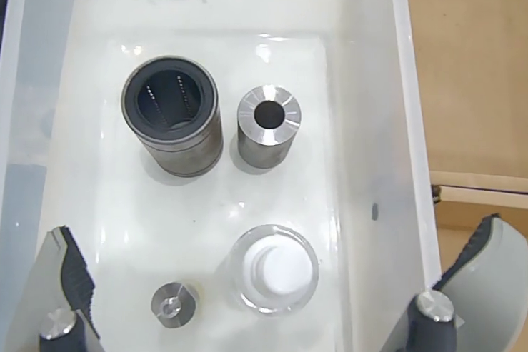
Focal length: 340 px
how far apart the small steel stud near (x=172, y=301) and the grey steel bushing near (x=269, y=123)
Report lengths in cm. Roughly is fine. That's roughly 12 cm.
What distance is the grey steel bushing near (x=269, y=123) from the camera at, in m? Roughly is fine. Roughly 0.21 m.
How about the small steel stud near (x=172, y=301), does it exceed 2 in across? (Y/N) N
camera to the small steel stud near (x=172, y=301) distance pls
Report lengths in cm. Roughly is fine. About 19 cm from the camera.
